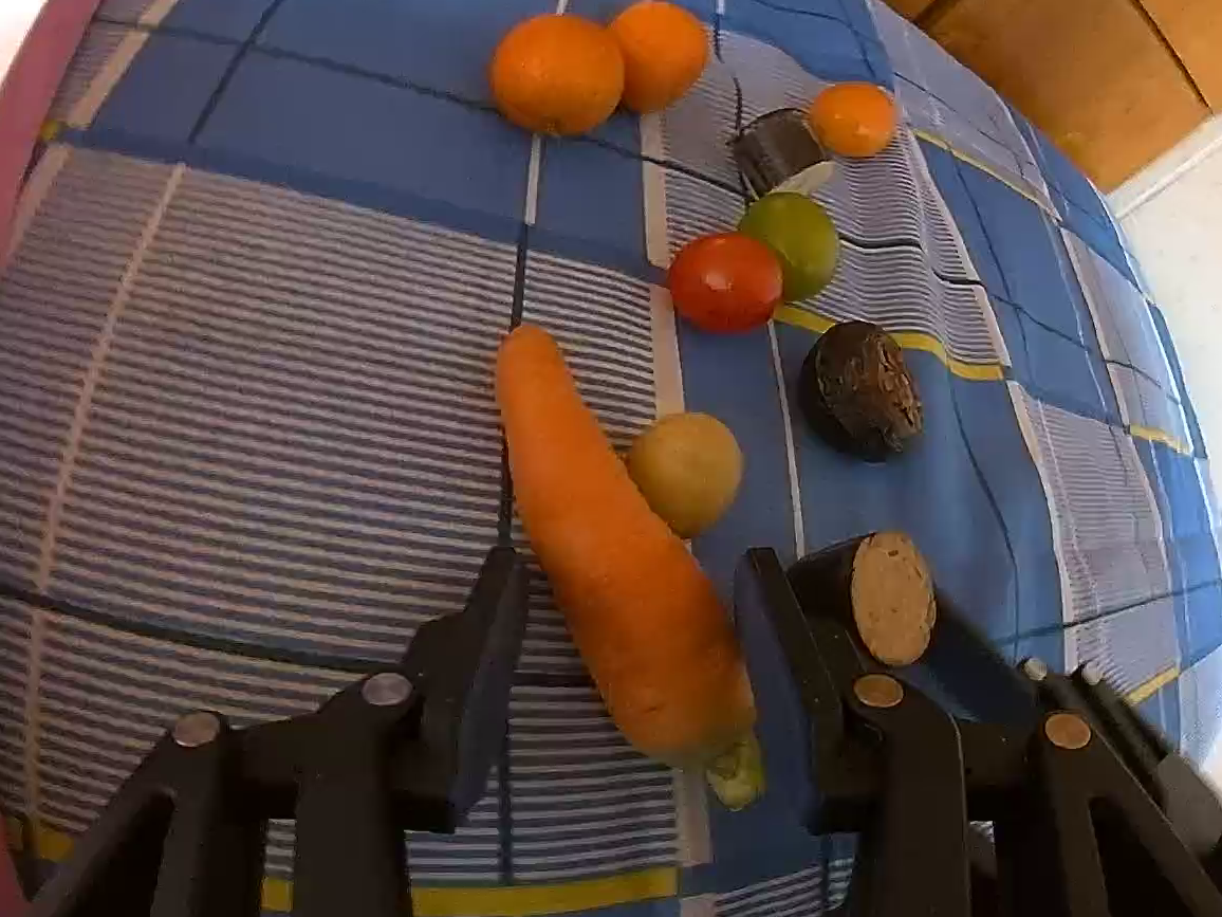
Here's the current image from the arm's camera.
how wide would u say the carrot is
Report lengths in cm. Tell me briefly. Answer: Around 2.4cm, I'd say.
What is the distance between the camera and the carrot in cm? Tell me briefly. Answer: I'd say 11.0cm.
